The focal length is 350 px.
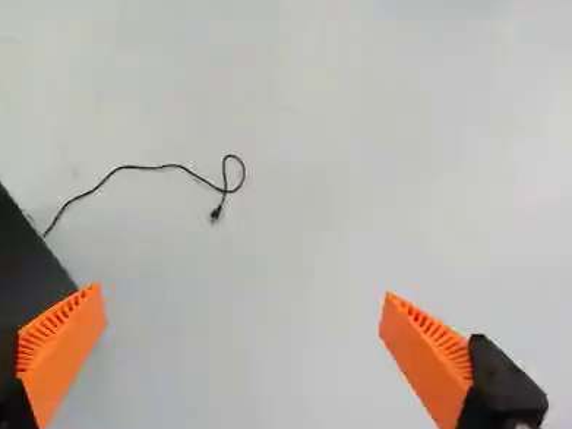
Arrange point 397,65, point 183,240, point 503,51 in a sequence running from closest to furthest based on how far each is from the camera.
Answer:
point 183,240, point 397,65, point 503,51

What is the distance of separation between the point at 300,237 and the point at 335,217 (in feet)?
0.56

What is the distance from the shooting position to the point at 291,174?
4.426 feet

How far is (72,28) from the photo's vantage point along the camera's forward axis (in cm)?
135.3

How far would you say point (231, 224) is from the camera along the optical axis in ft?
3.84

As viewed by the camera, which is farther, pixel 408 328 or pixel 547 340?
pixel 547 340

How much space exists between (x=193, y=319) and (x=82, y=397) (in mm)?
334

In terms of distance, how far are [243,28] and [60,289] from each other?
1.50 m

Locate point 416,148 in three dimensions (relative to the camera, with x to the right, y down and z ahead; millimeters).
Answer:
(567, -286, 1626)

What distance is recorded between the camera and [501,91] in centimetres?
205.2

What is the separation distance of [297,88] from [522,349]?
51.79 inches

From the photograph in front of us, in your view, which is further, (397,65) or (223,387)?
(397,65)

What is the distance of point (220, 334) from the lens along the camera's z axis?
0.99m

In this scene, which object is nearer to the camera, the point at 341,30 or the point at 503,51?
the point at 341,30

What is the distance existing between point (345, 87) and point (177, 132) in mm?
840

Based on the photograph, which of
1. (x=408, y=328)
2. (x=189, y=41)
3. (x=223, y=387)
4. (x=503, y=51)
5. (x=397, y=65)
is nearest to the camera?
(x=408, y=328)

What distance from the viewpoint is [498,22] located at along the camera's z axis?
8.052ft

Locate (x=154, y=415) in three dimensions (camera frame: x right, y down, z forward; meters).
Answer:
(-0.334, 0.511, 0.844)

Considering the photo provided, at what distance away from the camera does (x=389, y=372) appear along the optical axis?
3.625ft

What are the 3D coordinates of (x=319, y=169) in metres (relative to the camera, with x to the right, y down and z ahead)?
(0.128, -0.175, 1.405)

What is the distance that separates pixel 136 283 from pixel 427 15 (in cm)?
226.3

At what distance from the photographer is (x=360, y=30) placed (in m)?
1.94

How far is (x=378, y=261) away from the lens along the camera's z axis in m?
1.28
